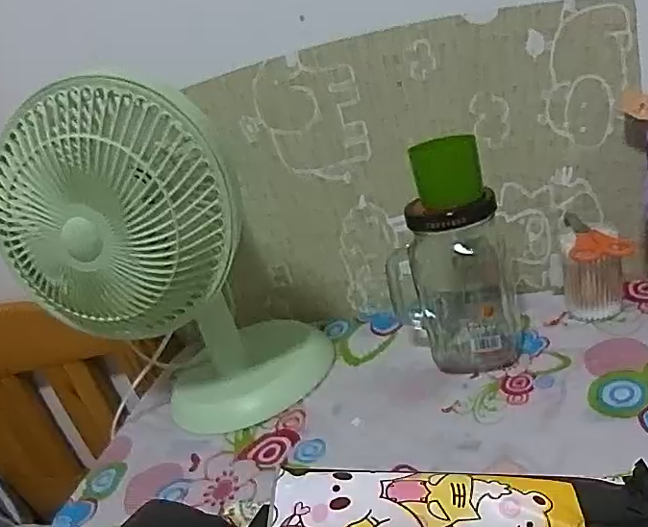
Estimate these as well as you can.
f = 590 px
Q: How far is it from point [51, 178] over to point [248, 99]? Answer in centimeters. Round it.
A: About 24 centimeters apart.
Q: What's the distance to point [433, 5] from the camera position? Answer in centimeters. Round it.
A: Around 50 centimeters.
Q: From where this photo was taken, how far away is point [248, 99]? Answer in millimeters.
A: The depth is 582 millimeters.
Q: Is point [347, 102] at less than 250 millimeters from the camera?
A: no
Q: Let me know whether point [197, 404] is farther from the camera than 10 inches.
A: yes
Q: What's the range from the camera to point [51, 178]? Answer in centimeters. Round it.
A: 40 centimeters from the camera.
